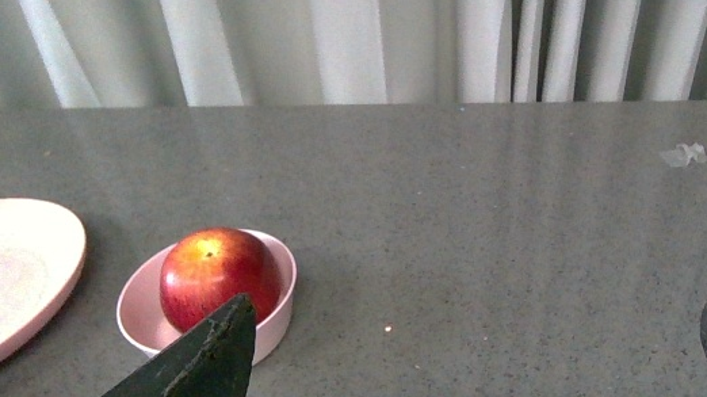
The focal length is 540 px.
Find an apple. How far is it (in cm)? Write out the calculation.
Pixel: (214, 263)
Endpoints: (160, 284), (277, 270)
Size in the image = sqrt((277 - 160)**2 + (284 - 270)**2) = 118 px
True size ~ 7.3 cm
Depth = focal length * true size / size in the image = 540 * 7.3 / 118 = 33.4 cm
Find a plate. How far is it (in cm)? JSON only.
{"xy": [44, 241], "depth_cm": 47.3}
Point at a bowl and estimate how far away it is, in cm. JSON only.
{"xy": [142, 323], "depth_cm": 36.9}
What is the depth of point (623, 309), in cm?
41.0
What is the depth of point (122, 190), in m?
0.557
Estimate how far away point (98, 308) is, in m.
0.415
